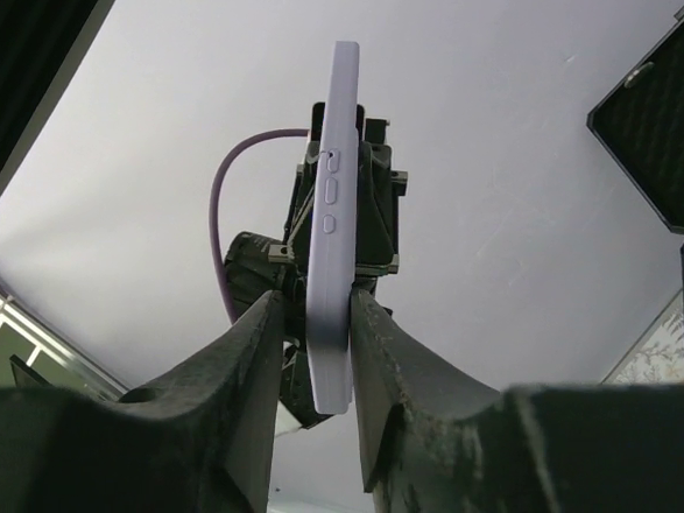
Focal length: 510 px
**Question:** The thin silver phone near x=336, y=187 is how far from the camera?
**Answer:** It's about 16.6 cm away.

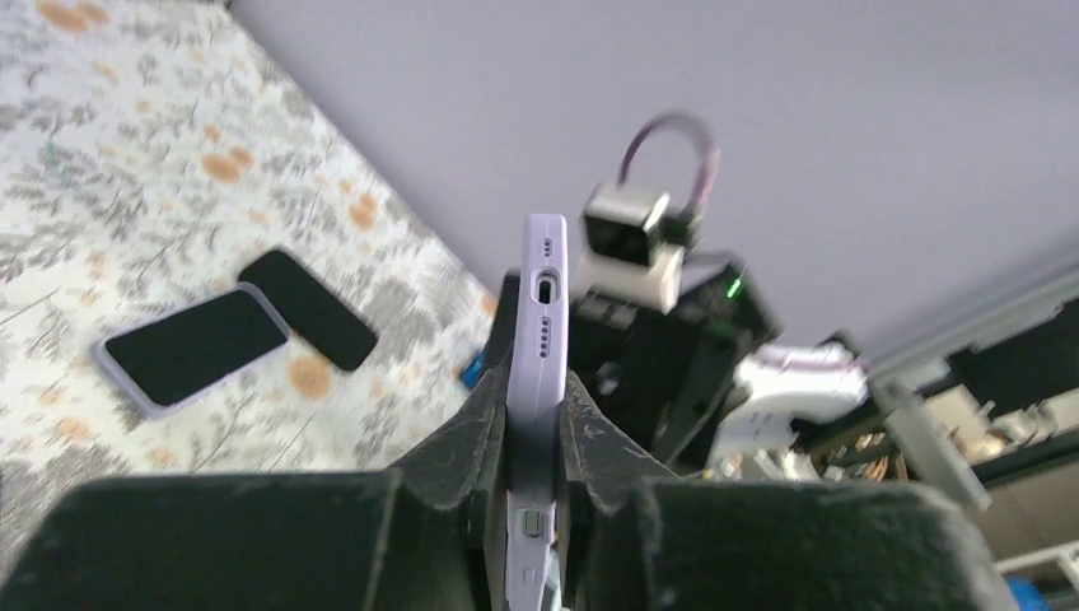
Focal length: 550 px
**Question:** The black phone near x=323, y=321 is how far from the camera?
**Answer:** It's about 58.2 cm away.

